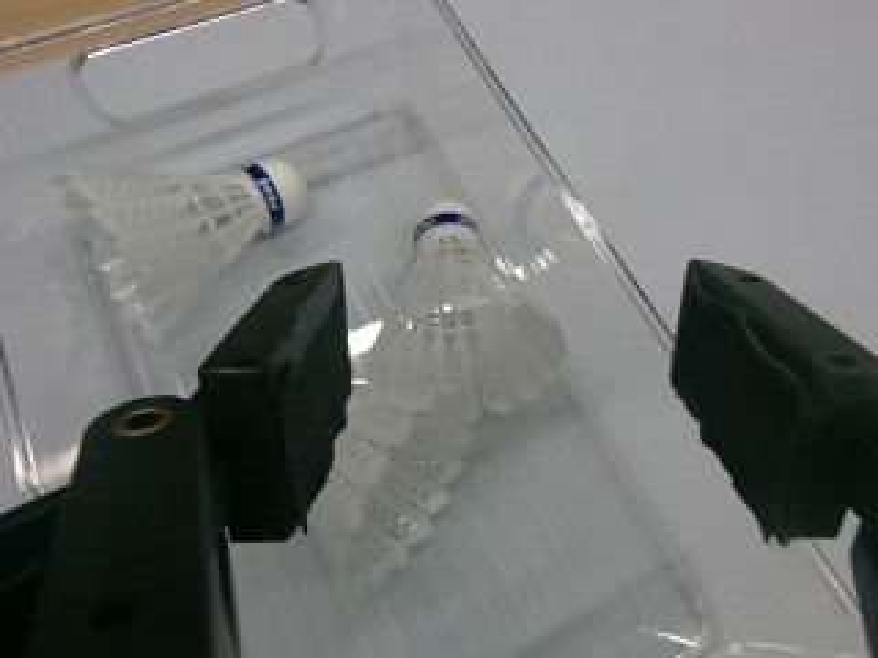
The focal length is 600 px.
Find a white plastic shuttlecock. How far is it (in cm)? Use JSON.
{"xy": [470, 341], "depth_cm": 18.1}
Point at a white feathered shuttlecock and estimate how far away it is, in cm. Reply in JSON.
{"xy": [369, 475], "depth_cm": 15.1}
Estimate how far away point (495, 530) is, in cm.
20.8
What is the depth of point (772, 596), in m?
0.207
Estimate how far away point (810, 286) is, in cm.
25.6
